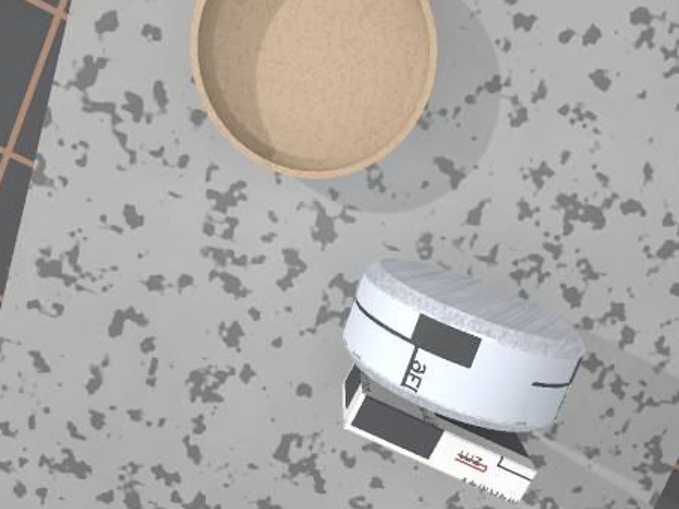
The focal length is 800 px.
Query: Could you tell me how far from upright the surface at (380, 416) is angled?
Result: 90°
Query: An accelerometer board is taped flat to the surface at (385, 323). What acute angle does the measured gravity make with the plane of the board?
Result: 38°
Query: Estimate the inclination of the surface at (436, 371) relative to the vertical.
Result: 69°
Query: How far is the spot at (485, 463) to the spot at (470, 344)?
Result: 2.8 inches
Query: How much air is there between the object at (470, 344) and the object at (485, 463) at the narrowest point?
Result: 0.5 inches
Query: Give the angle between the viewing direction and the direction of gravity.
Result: 11°
